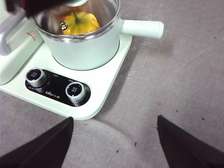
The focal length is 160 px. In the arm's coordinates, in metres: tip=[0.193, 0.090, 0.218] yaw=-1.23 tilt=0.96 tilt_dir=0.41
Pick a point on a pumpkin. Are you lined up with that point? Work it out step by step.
Pumpkin: at (80, 23)
Spot straight below the gripper: (123, 160)
Error right in the image ≈ -0.078 m
Error up in the image ≈ 0.230 m
Image right, in the arm's axes = (cos(yaw), sin(yaw)) = (cos(-1.23), sin(-1.23)) = (0.334, -0.942)
Image up, in the arm's axes = (-sin(yaw), cos(yaw)) = (0.942, 0.334)
Move = error right * image right + error up * image up = -0.078 * (0.334, -0.942) + 0.230 * (0.942, 0.334) = (0.191, 0.150) m
New position = tip + move = (0.193, 0.090) + (0.191, 0.150) = (0.384, 0.240) m
Length of the move = sqrt(0.191^2 + 0.150^2) = 0.243 m
Lined up (within 0.02 m)? 0.243 >= 0.02, so no
